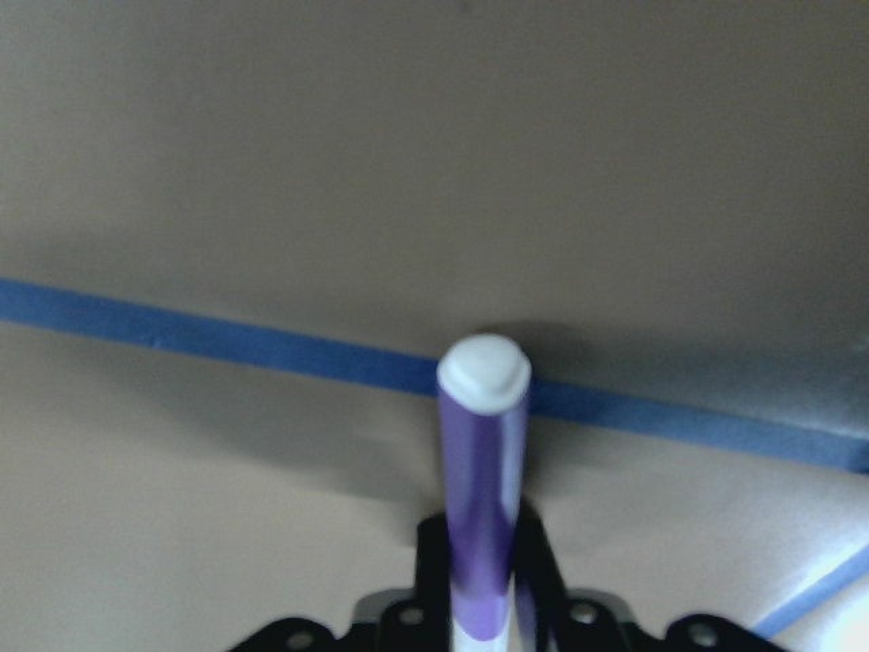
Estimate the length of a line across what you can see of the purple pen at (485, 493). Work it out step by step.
True span ≈ 1.5 cm
Edge pixels: (446, 493), (519, 493)
Apparent span = 519 - 446 = 73 px
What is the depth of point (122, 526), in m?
0.161
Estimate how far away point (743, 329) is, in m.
0.112
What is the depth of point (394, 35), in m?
0.079
